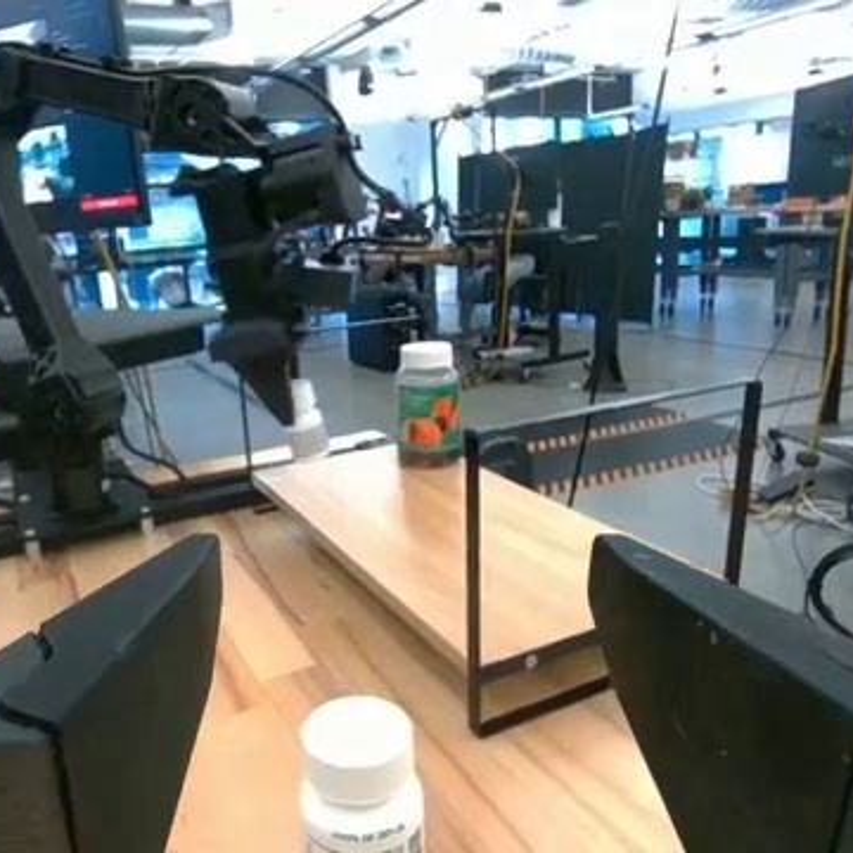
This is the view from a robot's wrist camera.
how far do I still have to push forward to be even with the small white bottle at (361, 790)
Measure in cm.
12.1cm.
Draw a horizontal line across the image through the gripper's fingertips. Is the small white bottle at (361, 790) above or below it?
Below.
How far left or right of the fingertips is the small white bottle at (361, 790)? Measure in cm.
Left 0.4cm.
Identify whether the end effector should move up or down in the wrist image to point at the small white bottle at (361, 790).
Down.
